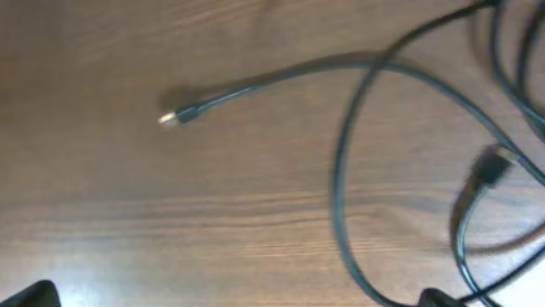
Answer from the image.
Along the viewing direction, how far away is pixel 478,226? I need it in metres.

Looks like 0.315 metres.

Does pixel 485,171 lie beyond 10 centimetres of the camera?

yes

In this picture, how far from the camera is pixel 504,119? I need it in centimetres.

The camera is 29.9 centimetres from pixel 504,119.

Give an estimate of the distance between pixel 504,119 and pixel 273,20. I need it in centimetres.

Straight line: 17.8 centimetres.

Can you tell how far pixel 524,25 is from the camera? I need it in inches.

Somewhere near 11.3 inches.

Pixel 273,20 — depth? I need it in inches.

Approximately 13.0 inches.

